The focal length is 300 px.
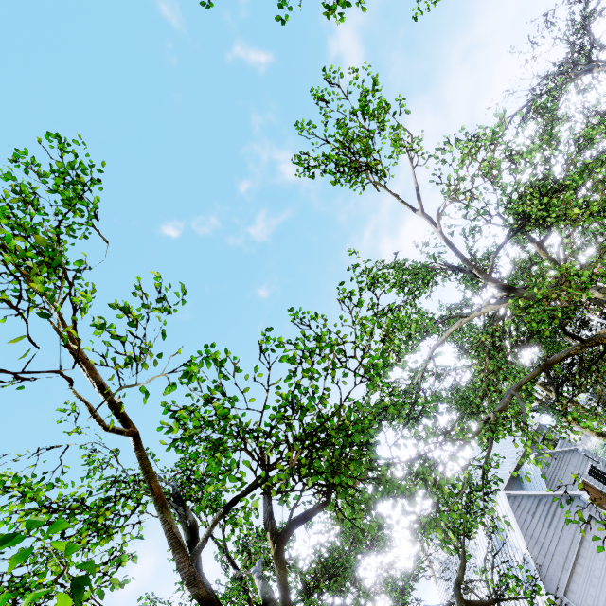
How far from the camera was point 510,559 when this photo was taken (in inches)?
659

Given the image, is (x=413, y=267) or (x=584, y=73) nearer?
(x=413, y=267)

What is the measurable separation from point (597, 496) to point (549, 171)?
26175 millimetres

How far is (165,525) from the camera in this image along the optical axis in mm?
5461

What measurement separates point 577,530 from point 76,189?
26246 millimetres

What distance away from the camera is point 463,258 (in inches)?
428

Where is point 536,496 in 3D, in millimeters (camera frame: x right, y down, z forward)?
(13721, 11383, 17812)

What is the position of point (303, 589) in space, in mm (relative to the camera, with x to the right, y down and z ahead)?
(17, 10096, 10680)

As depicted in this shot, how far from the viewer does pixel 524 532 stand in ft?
53.8

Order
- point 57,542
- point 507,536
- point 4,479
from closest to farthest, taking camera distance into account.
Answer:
1. point 57,542
2. point 4,479
3. point 507,536

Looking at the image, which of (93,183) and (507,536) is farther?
(507,536)

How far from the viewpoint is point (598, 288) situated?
9180 millimetres

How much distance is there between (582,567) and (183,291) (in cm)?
2345

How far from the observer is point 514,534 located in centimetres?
1647

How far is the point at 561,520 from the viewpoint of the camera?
55.1 feet

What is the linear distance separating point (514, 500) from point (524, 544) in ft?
7.80

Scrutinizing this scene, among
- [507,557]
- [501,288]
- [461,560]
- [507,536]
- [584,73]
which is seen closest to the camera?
[461,560]

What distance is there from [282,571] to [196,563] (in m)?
1.90

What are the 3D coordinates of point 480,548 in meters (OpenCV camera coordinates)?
(11.83, 16.37, 20.19)

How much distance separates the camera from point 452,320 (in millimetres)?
17484

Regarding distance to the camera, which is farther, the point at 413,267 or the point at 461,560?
the point at 413,267

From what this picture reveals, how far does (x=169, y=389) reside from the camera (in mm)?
3529

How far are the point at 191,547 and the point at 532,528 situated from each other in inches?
776
